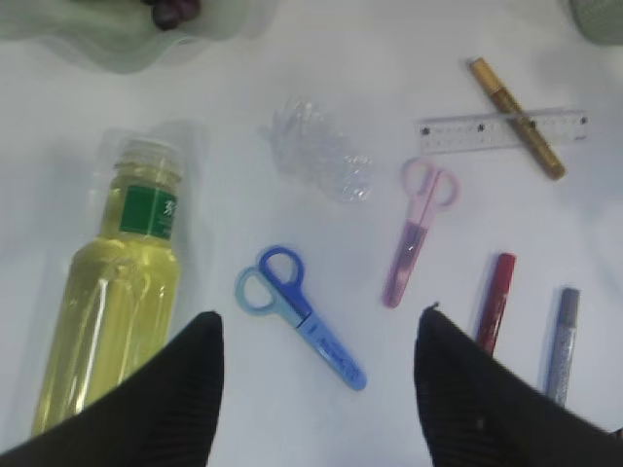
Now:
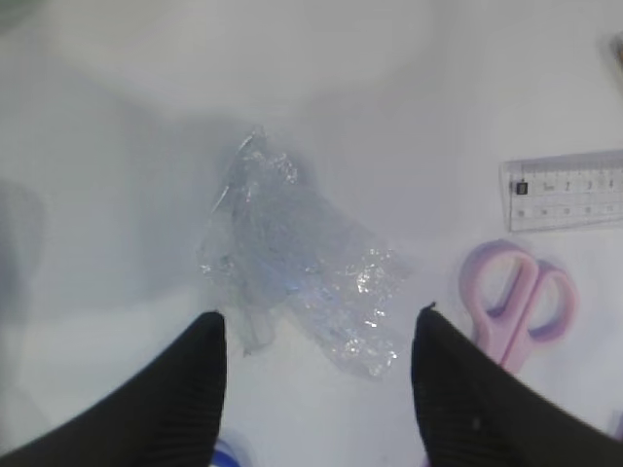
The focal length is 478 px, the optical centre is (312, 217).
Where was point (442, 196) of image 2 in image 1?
[388, 135]
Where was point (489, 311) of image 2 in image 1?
[415, 193]
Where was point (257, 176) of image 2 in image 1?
[302, 123]
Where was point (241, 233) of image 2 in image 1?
[296, 148]
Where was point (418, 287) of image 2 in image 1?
[380, 177]
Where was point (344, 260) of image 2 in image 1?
[343, 163]
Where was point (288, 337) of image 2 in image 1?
[320, 197]
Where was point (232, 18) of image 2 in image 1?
[288, 56]
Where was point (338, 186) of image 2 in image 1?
[338, 129]
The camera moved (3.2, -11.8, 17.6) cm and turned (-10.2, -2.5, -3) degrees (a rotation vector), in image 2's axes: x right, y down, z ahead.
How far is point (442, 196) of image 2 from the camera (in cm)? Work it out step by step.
Same point in image 1: (388, 135)
Lens distortion: small
Without the rotation = (388, 135) rotated by (10.2, 2.5, 3) degrees = (421, 48)
Disparity in y = 48 - 196 = -148 px
Pixels from centre = 48 - 217 = -169 px
Depth = (focal length * move down - pixels from centre * move ahead) / disparity = (478 * (-11.8) - (-169) * 17.6) / (-148) = (-5640.4 - (-2974.4)) / (-148) = -2666 / (-148) = 18.0 cm
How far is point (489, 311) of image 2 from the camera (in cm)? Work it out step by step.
Same point in image 1: (415, 193)
Lens distortion: small
Without the rotation = (415, 193) rotated by (10.2, 2.5, 3) degrees = (443, 112)
Disparity in y = 112 - 311 = -199 px
Pixels from centre = 112 - 217 = -105 px
Depth = (focal length * move down - pixels from centre * move ahead) / disparity = (478 * (-11.8) - (-105) * 17.6) / (-199) = (-5640.4 - (-1848)) / (-199) = -3792.4 / (-199) = 19.1 cm
